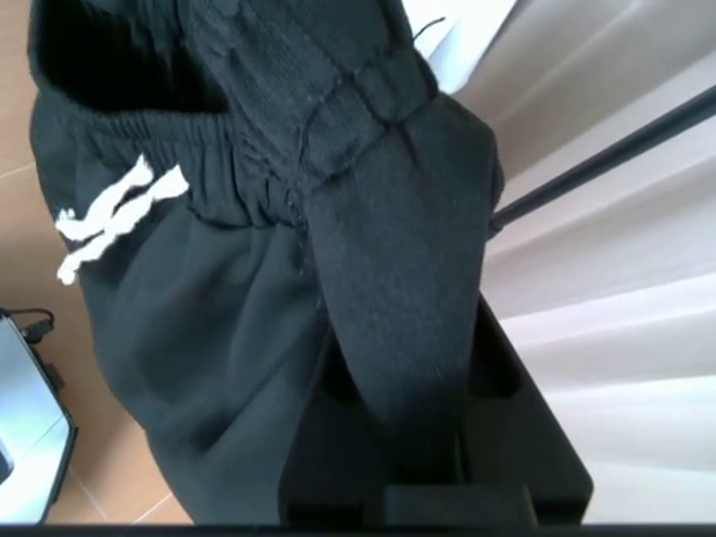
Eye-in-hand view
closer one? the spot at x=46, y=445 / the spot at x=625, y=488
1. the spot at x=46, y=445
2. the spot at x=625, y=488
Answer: 1.
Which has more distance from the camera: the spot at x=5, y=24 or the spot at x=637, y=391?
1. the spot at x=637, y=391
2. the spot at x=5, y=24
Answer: 2.
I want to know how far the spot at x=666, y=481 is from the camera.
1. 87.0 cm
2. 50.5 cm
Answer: 1.
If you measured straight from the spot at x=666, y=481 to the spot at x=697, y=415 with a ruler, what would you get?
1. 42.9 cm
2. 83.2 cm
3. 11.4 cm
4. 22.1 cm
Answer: 4.
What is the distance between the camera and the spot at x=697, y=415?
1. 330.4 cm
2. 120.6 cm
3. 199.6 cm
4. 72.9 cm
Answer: 4.
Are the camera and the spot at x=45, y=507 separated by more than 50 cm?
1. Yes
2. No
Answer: 1.
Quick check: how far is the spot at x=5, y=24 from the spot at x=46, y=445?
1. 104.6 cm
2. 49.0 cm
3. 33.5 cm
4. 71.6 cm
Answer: 1.
